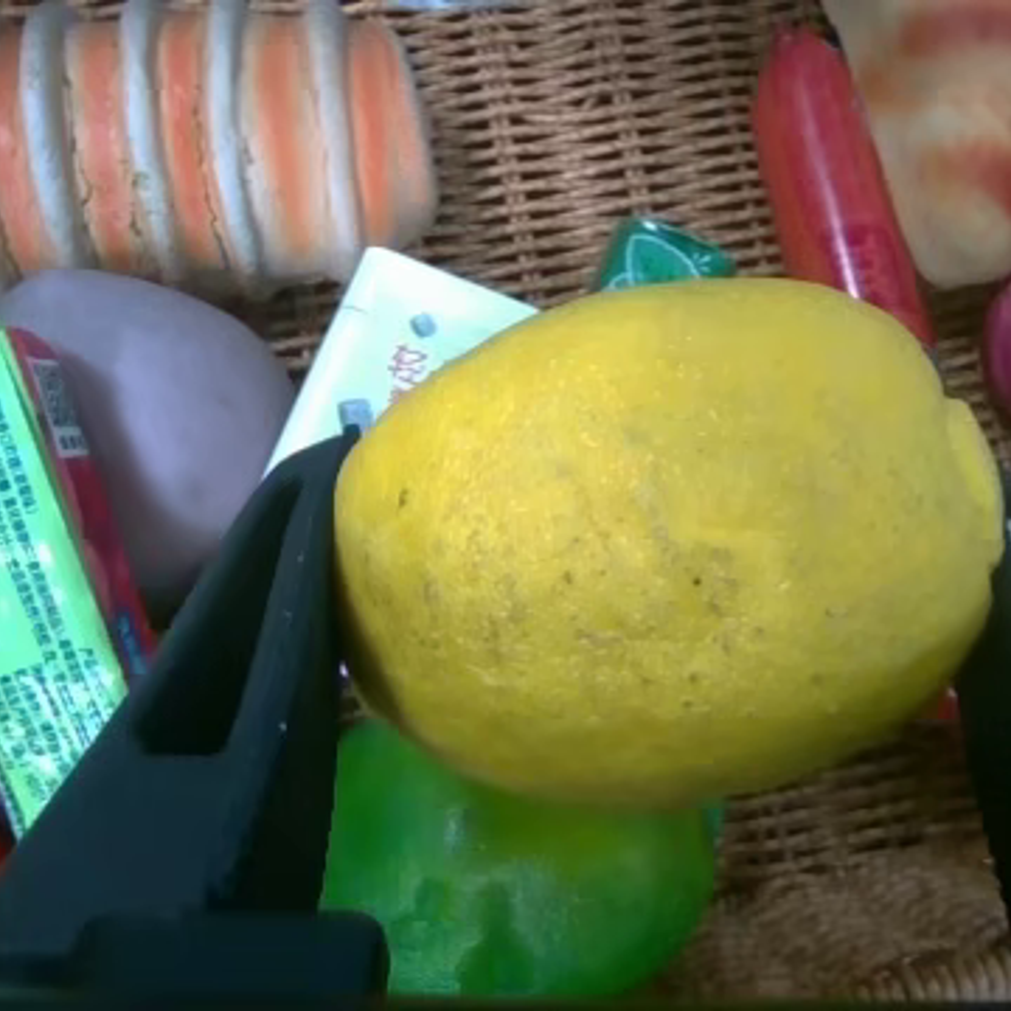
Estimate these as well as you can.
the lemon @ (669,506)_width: 69 millimeters
